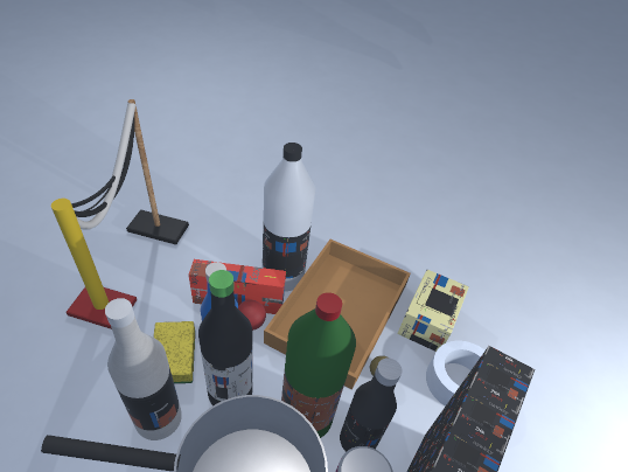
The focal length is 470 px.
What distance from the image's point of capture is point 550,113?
1531 millimetres

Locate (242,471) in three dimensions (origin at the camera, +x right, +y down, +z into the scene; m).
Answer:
(-0.109, 0.357, 0.684)

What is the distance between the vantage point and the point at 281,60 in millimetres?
1642

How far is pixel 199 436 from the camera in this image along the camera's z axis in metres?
0.650

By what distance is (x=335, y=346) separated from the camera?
22.17 inches

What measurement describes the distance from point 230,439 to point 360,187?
2.285 ft

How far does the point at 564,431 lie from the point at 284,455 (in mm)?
467

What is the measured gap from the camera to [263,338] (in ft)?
2.818

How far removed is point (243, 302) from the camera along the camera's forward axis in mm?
855

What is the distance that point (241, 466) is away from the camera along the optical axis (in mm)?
689

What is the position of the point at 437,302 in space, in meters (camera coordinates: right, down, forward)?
(0.222, 0.123, 0.874)

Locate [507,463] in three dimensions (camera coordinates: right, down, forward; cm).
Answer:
(30.3, 35.9, 74.5)

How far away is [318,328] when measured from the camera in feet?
1.820

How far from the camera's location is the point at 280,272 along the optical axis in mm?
861

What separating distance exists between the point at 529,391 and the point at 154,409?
63.5cm
